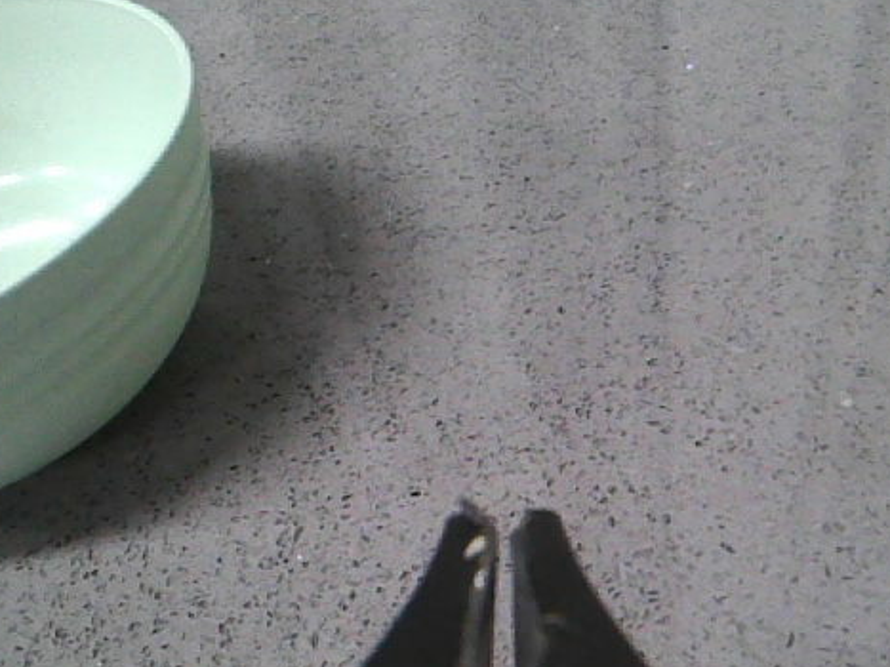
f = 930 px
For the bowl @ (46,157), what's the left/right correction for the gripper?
16.9 centimeters left.
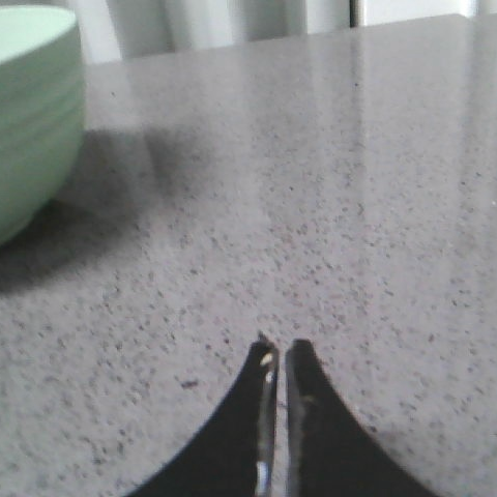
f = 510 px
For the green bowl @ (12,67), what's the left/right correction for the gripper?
10.5 centimeters left.
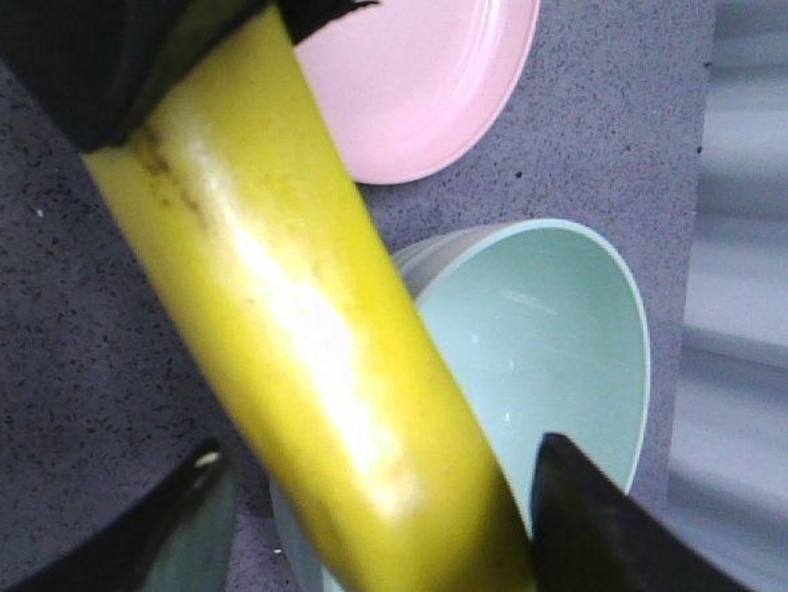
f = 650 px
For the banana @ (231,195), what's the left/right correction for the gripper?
2.3 centimeters left.
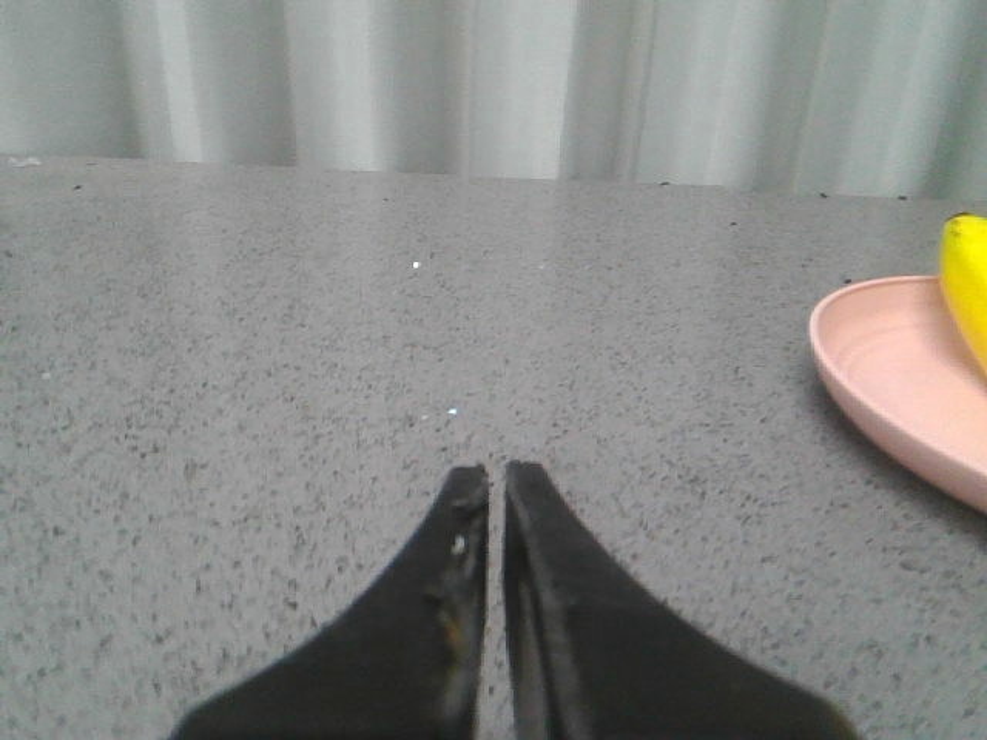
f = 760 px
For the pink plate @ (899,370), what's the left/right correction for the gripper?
18.1 centimeters right.
